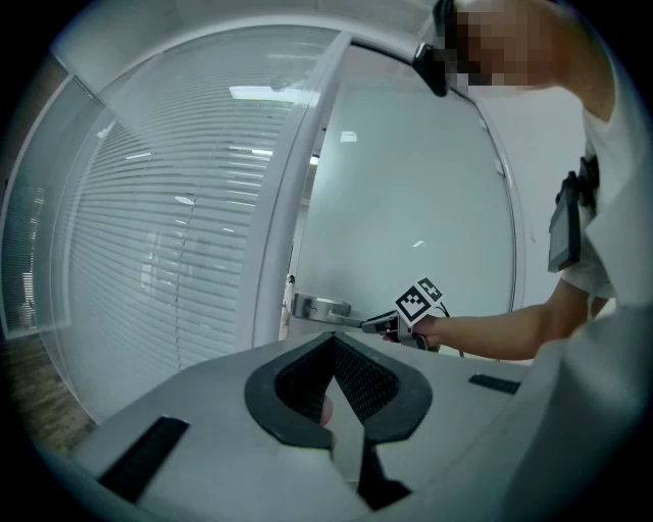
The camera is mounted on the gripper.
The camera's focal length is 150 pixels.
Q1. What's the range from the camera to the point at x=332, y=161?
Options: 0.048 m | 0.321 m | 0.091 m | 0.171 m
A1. 0.321 m

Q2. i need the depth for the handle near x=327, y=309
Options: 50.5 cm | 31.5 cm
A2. 31.5 cm

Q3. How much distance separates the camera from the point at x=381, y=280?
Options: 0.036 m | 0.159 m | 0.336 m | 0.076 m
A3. 0.336 m

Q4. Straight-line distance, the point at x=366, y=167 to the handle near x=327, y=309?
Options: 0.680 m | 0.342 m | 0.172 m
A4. 0.342 m

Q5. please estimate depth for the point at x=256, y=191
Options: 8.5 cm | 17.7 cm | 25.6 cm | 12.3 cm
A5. 25.6 cm

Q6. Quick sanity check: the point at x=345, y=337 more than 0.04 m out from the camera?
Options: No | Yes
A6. Yes

